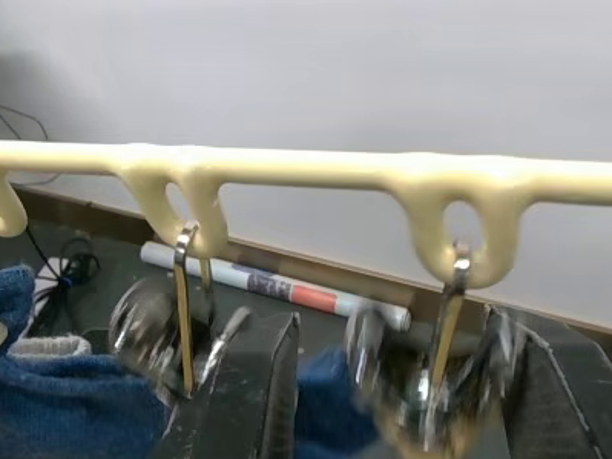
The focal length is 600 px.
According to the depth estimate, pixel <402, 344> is ten centimetres from the camera.
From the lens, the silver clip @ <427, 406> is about nine centimetres away.
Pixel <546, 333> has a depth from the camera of eight centimetres.
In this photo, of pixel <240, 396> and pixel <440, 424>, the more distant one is pixel <440, 424>.
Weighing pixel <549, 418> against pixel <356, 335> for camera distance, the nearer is pixel <549, 418>.
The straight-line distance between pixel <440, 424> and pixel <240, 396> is four centimetres.
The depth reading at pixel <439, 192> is eight centimetres.
